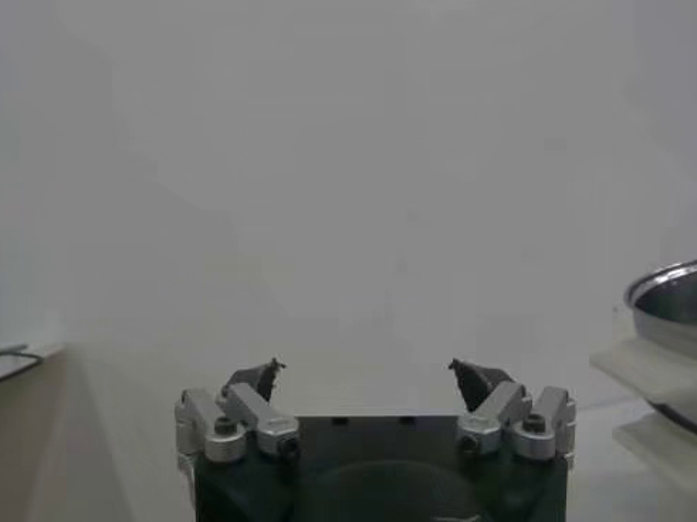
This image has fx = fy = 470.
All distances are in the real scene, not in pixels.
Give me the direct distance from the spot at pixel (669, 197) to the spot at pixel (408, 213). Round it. Estimated: 34 centimeters.
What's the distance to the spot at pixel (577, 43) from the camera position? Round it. Approximately 59 centimeters.
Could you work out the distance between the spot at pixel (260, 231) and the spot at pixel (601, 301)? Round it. Best guess: 47 centimeters.
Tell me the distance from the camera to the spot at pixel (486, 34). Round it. It's roughly 59 centimeters from the lens.
